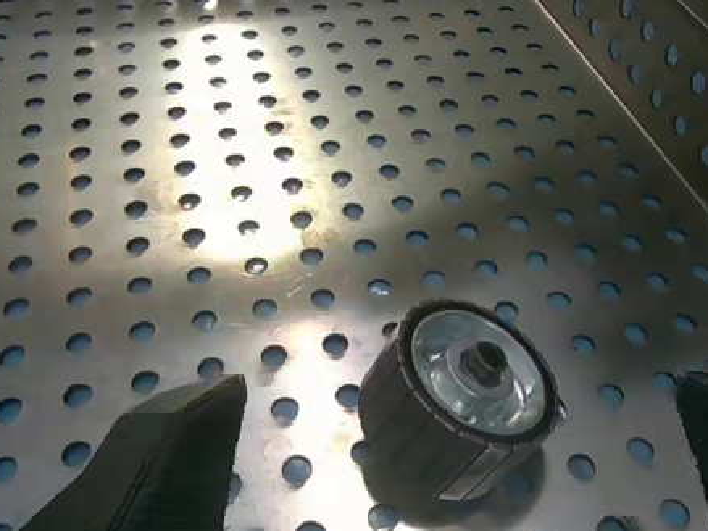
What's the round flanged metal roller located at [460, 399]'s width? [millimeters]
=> 34 mm
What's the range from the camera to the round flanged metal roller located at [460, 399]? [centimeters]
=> 11.7 cm
